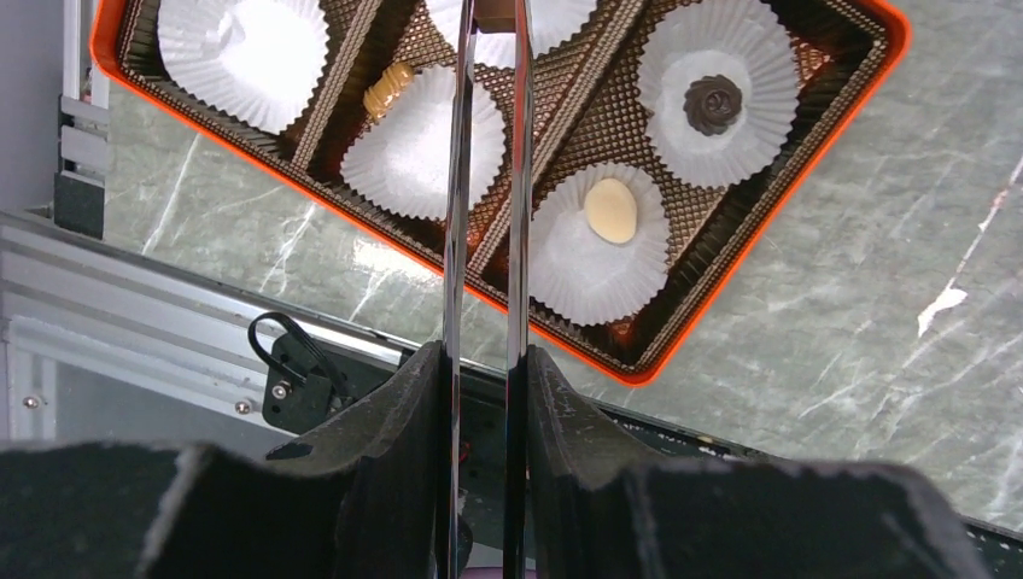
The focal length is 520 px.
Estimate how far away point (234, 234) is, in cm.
33.0
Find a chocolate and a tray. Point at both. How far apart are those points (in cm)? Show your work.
Chocolate: at (712, 107), depth ≈ 25.5 cm
Tray: at (851, 35), depth ≈ 22.9 cm
Offset in the image plane ≈ 5.7 cm
Depth offset = 25.5 - 22.9 = 2.6 cm
Total distance = √(offset in the image plane² + depth offset²) = √(5.7² + 2.6²) = 6.3 cm
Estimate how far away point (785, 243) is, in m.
0.295
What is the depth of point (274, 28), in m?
0.274
